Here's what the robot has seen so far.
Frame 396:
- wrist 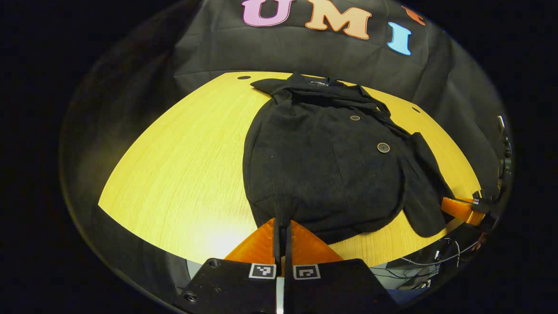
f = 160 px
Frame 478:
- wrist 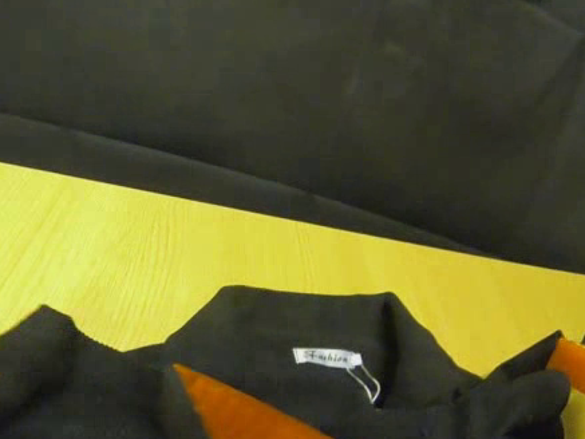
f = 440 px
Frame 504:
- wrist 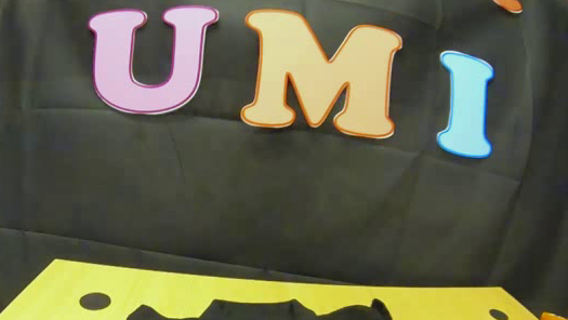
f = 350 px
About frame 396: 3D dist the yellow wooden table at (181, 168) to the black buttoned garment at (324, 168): 182 millimeters
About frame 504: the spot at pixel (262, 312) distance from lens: 449 millimeters
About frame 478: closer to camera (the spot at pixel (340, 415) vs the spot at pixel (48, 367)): The spot at pixel (48, 367)
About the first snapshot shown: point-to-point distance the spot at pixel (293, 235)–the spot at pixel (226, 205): 76 millimeters
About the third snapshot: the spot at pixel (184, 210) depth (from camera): 723 millimeters
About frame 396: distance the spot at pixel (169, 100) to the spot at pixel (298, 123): 892 millimeters
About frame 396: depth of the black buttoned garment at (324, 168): 169 millimeters
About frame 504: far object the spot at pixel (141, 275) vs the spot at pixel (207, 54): The spot at pixel (207, 54)
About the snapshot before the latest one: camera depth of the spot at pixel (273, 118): 473 millimeters
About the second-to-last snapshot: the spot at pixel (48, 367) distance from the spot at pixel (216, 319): 100 millimeters
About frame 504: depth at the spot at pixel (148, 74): 705 millimeters
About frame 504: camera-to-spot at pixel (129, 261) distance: 701 millimeters
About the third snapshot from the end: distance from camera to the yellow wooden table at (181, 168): 169 millimeters
